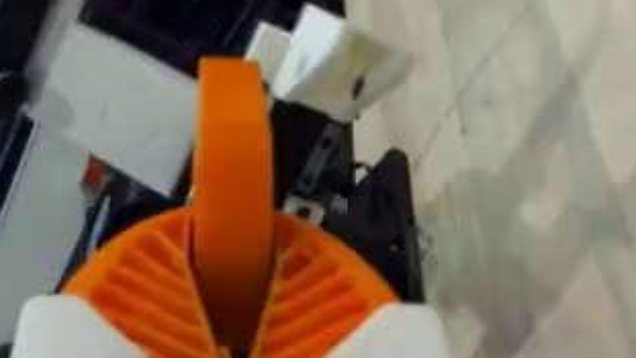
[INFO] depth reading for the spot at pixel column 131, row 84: 35.3 cm
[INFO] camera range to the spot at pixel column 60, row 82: 35.7 cm
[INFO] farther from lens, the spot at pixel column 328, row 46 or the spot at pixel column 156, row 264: the spot at pixel column 328, row 46
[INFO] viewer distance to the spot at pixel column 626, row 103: 40.8 cm
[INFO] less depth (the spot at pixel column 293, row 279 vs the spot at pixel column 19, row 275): the spot at pixel column 293, row 279
